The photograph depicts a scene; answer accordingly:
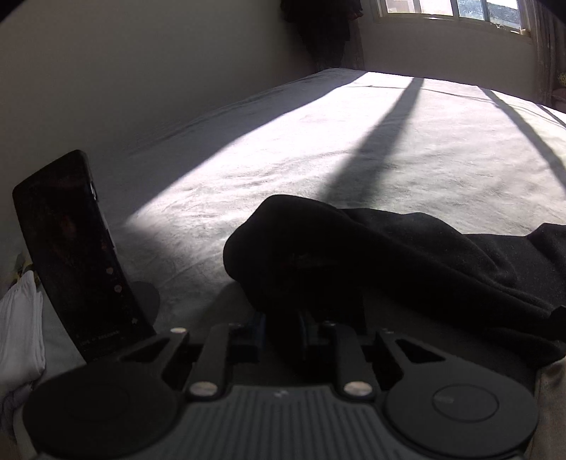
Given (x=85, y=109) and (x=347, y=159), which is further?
(x=85, y=109)

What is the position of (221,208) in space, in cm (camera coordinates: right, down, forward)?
(-7.1, -4.9, 30.7)

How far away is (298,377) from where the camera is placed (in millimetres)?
140

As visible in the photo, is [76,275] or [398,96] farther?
[398,96]

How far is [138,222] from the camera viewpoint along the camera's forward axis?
13.08 inches

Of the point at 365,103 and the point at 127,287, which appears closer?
the point at 127,287

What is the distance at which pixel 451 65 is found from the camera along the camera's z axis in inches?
56.54

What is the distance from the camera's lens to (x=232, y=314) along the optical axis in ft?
0.615

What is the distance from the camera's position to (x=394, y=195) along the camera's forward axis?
259mm

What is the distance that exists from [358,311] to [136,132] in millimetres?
1414

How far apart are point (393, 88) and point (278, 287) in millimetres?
920

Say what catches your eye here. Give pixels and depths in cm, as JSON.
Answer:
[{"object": "grey sheet", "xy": [353, 141], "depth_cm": 39.0}, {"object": "dark phone", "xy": [71, 247], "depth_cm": 14.3}]

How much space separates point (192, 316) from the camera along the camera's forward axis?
0.195 m

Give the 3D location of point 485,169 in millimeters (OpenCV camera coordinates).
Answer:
(280, -110, 271)

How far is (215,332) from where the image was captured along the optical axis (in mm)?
94

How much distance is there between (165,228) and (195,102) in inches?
54.08

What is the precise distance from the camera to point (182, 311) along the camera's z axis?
20.1 cm

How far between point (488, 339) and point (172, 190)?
429 mm
